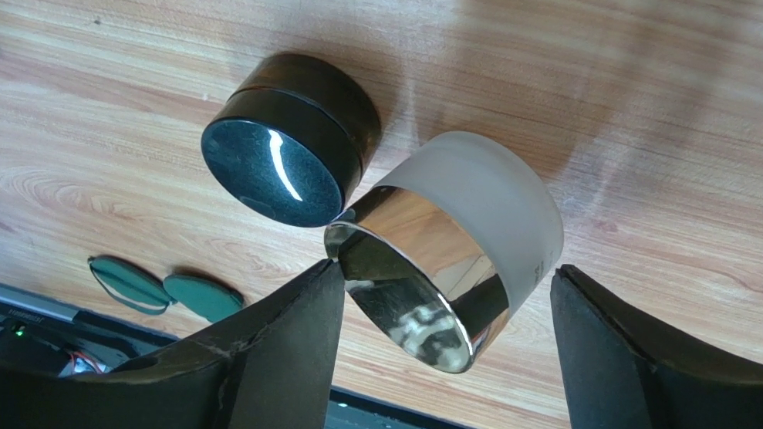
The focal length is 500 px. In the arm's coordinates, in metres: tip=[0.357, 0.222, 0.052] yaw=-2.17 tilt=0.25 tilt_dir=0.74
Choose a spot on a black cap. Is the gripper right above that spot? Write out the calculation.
Black cap: pixel (295, 153)
Where the gripper would land: (449, 271)
Gap right in the picture ≈ -0.043 m
Gap up in the picture ≈ 0.035 m
Picture right, in the arm's axes = (cos(yaw), sin(yaw)) = (cos(-2.17), sin(-2.17)) = (-0.564, -0.826)
Picture up, in the arm's axes = (-sin(yaw), cos(yaw)) = (0.826, -0.564)
Move = gap right × picture right + gap up × picture up = -0.043 × (-0.564, -0.826) + 0.035 × (0.826, -0.564) = (0.053, 0.016) m
Target = tip + move = (0.357, 0.222) + (0.053, 0.016) = (0.410, 0.238) m
Length of the move = √(0.053² + 0.016²) = 0.055 m
Lined up (within 0.02 m)? 0.055 ≥ 0.02, so no
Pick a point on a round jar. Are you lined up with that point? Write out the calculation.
Round jar: pixel (463, 263)
Where the gripper would land: (449, 271)
Gap right in the picture ≈ 0.007 m
Gap up in the picture ≈ 0.024 m
Picture right, in the arm's axes = (cos(yaw), sin(yaw)) = (cos(-2.17), sin(-2.17)) = (-0.564, -0.826)
Picture up, in the arm's axes = (-sin(yaw), cos(yaw)) = (0.826, -0.564)
Move = gap right × picture right + gap up × picture up = 0.007 × (-0.564, -0.826) + 0.024 × (0.826, -0.564) = (0.016, -0.019) m
Target = tip + move = (0.357, 0.222) + (0.016, -0.019) = (0.373, 0.203) m
Length of the move = √(0.016² + (-0.019)²) = 0.025 m
Lined up (within 0.02 m)? 0.025 ≥ 0.02, so no
